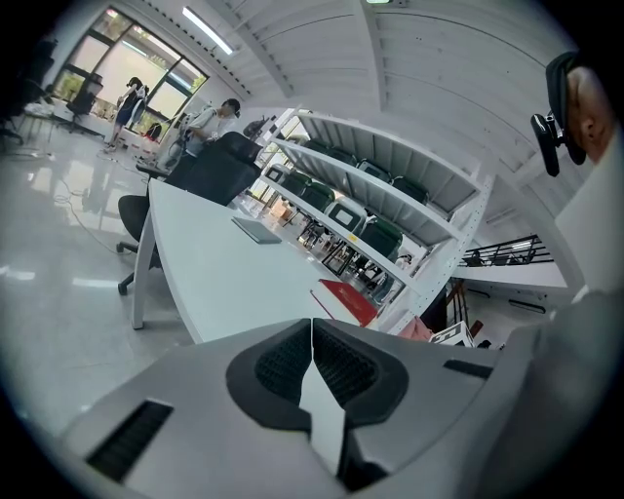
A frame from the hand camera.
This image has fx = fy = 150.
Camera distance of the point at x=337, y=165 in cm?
Depth: 109.5 centimeters.
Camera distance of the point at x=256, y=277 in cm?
Depth: 33.5 centimeters.
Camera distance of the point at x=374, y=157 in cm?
Depth: 136.9 centimeters.
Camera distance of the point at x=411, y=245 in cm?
Depth: 640.3 centimeters.
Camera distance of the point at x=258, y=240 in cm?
Depth: 51.7 centimeters.
